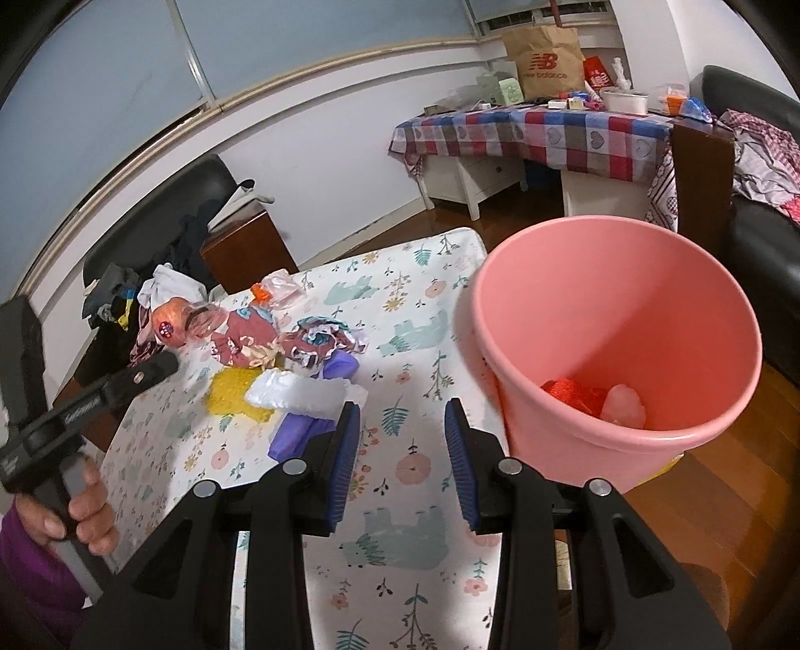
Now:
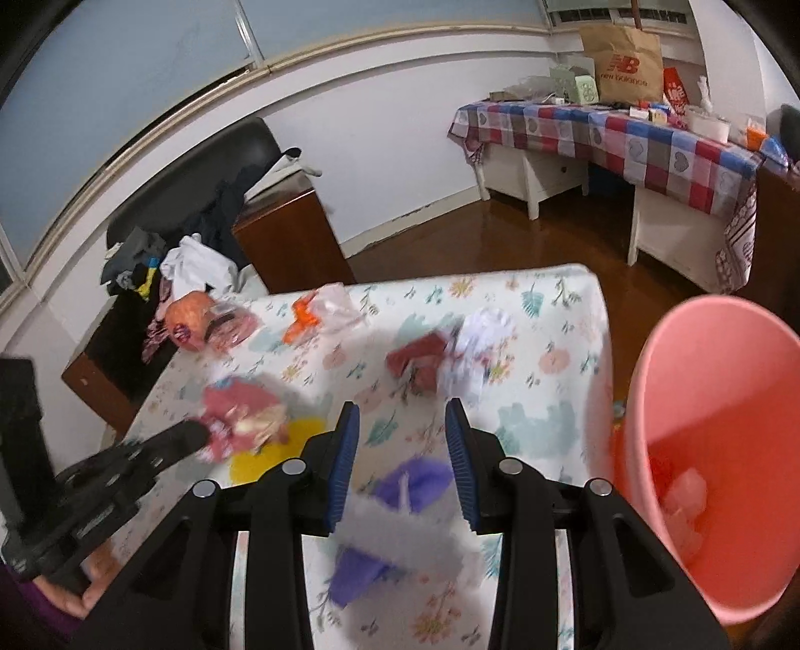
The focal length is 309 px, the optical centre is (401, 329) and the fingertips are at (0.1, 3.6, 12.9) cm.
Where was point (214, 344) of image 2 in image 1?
[192, 332]
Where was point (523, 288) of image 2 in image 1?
[415, 248]
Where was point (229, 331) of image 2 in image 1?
[204, 321]
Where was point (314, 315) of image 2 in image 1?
[266, 291]
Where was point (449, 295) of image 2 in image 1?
[362, 263]
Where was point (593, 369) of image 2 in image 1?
[462, 286]
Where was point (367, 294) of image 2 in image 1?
[305, 276]
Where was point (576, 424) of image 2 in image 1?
[448, 321]
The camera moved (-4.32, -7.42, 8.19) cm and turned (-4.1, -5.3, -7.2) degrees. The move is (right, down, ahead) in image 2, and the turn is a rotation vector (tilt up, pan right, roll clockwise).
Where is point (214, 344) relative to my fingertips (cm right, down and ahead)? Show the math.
In image 1: (192, 332)
Lens distortion: too large to triangulate
Estimated depth ≈ 29.6 cm
Right of the camera ≈ -20.7 cm
Down from the camera ≈ 1.6 cm
From the fingertips = (right, down, depth) − fingertips = (-20.7, 1.6, 29.6) − (0.1, 3.6, 12.9) = (-20.8, -2.0, 16.7) cm
Is that point where the fingertips would close? no
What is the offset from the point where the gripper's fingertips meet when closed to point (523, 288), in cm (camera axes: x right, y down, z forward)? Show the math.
In image 1: (415, 248)
Lens distortion: too large to triangulate
Estimated depth ≈ 24.1 cm
Right of the camera ≈ 10.2 cm
Down from the camera ≈ -3.4 cm
From the fingertips = (right, down, depth) − fingertips = (10.2, -3.4, 24.1) − (0.1, 3.6, 12.9) = (10.1, -7.0, 11.2) cm
Is that point where the fingertips would close? no
